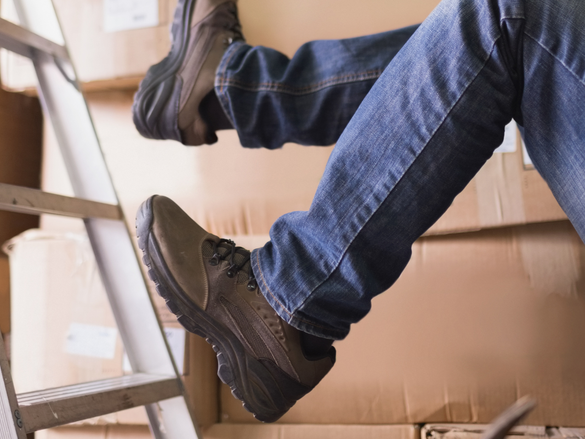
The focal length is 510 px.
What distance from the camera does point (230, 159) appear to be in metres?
1.07

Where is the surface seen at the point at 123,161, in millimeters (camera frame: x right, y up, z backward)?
(-375, 128, -1119)

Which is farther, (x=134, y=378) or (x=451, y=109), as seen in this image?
(x=134, y=378)

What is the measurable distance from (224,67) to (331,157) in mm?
275

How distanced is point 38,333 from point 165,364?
426mm

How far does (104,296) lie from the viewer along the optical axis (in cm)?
104

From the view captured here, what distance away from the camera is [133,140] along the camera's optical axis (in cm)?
112

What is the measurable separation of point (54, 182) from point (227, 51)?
648 millimetres

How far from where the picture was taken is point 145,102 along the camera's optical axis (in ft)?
2.45

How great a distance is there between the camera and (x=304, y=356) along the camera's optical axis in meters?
0.60

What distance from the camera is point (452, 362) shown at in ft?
2.98

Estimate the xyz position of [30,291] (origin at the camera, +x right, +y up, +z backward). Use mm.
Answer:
(-540, -149, -1040)

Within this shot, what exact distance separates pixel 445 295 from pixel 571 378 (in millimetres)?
236

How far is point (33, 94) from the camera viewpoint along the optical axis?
1161 mm

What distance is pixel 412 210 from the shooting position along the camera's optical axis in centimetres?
49

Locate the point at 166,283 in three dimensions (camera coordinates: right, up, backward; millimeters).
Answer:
(-140, -71, -562)

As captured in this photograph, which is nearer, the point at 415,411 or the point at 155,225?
the point at 155,225

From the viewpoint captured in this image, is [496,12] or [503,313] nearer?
[496,12]

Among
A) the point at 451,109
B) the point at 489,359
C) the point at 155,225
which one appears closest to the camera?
the point at 451,109

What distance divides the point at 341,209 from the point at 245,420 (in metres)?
0.70

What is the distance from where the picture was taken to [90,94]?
113cm

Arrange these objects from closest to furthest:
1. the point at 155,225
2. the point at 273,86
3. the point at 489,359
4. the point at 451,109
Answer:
the point at 451,109 < the point at 155,225 < the point at 273,86 < the point at 489,359

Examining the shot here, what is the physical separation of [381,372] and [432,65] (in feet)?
2.09
